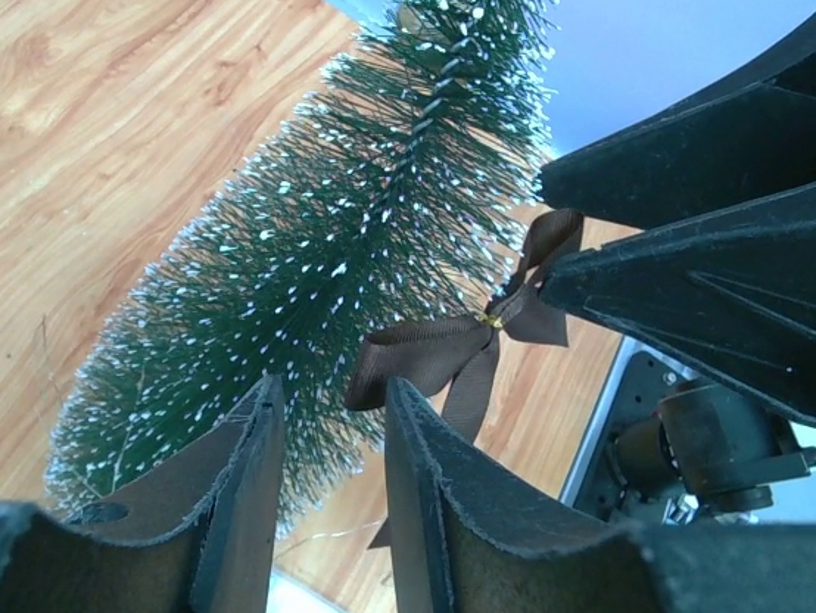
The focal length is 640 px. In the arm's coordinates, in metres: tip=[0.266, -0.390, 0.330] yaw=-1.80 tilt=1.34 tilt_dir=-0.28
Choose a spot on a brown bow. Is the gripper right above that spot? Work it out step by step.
Brown bow: at (438, 352)
Going straight down, the gripper lands at: (330, 391)
Gap right in the picture ≈ 0.026 m
Gap up in the picture ≈ 0.011 m
Picture right, in the arm's axes = (cos(yaw), sin(yaw)) = (cos(-1.80), sin(-1.80)) = (-0.227, -0.974)
Picture up, in the arm's axes = (-sin(yaw), cos(yaw)) = (0.974, -0.227)
Move = gap right × picture right + gap up × picture up = 0.026 × (-0.227, -0.974) + 0.011 × (0.974, -0.227) = (0.005, -0.028) m
New position = tip + move = (0.266, -0.390) + (0.005, -0.028) = (0.271, -0.418) m
Distance to move = √(0.005² + (-0.028)²) = 0.028 m
Lined up (within 0.02 m)? 0.028 ≥ 0.02, so no
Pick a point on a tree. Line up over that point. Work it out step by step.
Tree: at (338, 245)
Going straight down, the gripper lands at: (330, 391)
Gap right in the picture ≈ 0.001 m
Gap up in the picture ≈ 0.041 m
Picture right, in the arm's axes = (cos(yaw), sin(yaw)) = (cos(-1.80), sin(-1.80)) = (-0.227, -0.974)
Picture up, in the arm's axes = (-sin(yaw), cos(yaw)) = (0.974, -0.227)
Move = gap right × picture right + gap up × picture up = 0.001 × (-0.227, -0.974) + 0.041 × (0.974, -0.227) = (0.040, -0.010) m
New position = tip + move = (0.266, -0.390) + (0.040, -0.010) = (0.306, -0.400) m
Distance to move = √(0.040² + (-0.010)²) = 0.041 m
Lined up before moving (within 0.02 m)? 0.041 ≥ 0.02, so no
